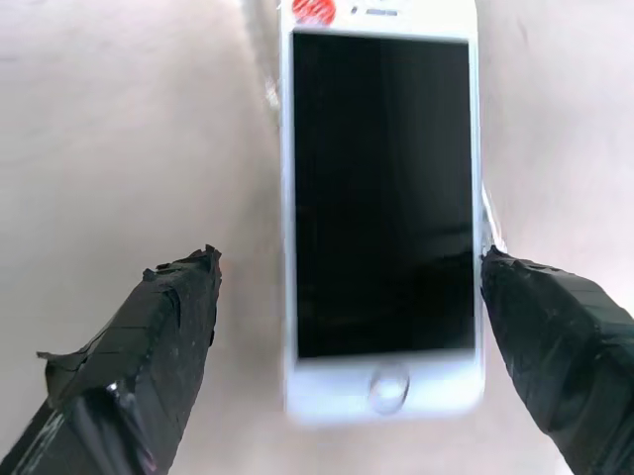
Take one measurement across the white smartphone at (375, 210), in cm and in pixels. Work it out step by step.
True size: about 5.1 cm
Opposite edges: (283, 212), (482, 209)
Apparent size = sqrt((482 - 283)^2 + (212 - 209)^2) = 199 px
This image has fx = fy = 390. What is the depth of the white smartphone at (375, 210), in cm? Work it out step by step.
Depth = focal length * true size / apparent size = 390 * 5.1 / 199 = 10.0 cm
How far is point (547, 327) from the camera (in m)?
0.07
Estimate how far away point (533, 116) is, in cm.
12.5
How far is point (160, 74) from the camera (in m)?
0.10
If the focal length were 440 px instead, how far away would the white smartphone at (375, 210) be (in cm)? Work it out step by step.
Depth = focal length * true size / apparent size = 440 * 5.1 / 199 = 11.3 cm
